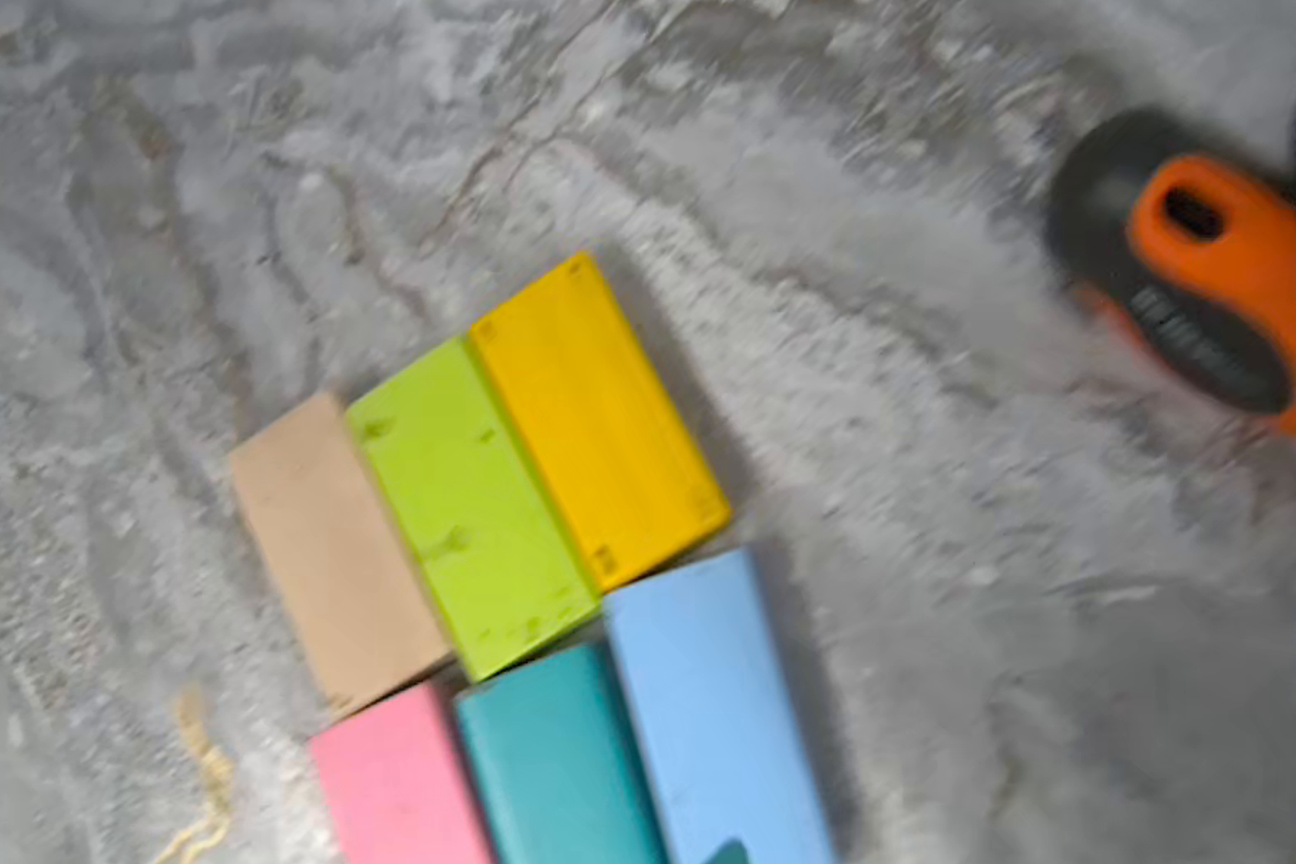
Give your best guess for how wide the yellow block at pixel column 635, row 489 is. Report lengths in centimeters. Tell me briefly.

2.9 cm

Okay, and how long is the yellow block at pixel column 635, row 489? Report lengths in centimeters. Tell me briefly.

5.8 cm.

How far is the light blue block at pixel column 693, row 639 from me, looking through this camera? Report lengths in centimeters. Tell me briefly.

The light blue block at pixel column 693, row 639 sits about 18.2 cm away.

